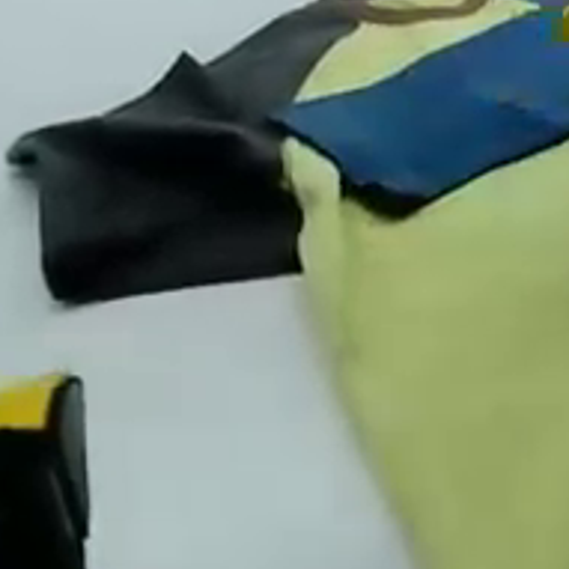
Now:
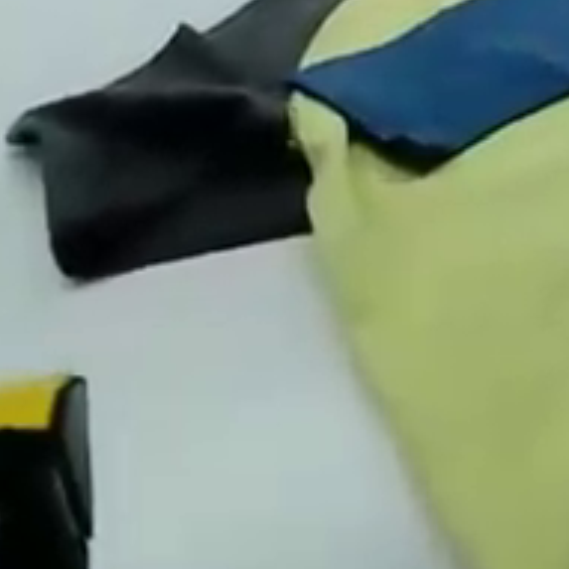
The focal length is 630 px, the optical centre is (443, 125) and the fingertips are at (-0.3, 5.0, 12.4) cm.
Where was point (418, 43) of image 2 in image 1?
[408, 85]
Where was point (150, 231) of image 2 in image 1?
[143, 260]
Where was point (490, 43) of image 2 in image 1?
[478, 88]
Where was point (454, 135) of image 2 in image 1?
[442, 180]
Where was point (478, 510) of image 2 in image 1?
[461, 549]
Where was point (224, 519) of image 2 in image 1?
[215, 544]
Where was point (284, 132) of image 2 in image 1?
[277, 173]
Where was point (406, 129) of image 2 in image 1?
[396, 173]
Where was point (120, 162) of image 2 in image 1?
[116, 190]
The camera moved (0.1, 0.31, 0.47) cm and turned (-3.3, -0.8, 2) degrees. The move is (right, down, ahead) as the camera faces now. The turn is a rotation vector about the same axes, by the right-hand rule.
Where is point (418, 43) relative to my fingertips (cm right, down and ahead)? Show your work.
Match in image 1: (408, 85)
Lens distortion: small
Corrected for the turn = (408, 85) rotated by (3.3, 0.8, -2) degrees = (415, 50)
Shift in y = 50 - 43 = 7 px, too small to triangulate
Depth: about 35.6 cm
Right of the camera = (x - centre x) * depth / focal length = (418 - 443) * 35.6 / 630 = -1.4 cm
Down from the camera = (y - centre y) * depth / focal length = (43 - 125) * 35.6 / 630 = -4.6 cm
From the fingertips = (right, down, depth) - fingertips = (-1.4, -4.6, 35.6) - (-0.3, 5.0, 12.4) = (-1.1, -9.6, 23.2) cm
Between the fingers? no
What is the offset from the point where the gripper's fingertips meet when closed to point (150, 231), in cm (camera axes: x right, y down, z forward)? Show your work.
Match in image 1: (143, 260)
Lens distortion: too large to triangulate
Depth: about 24.4 cm
Right of the camera: about -12.5 cm
Down from the camera: about 4.5 cm
From the fingertips = (right, down, depth) - fingertips = (-12.5, 4.5, 24.4) - (-0.3, 5.0, 12.4) = (-12.2, -0.5, 12.0) cm
Between the fingers? no
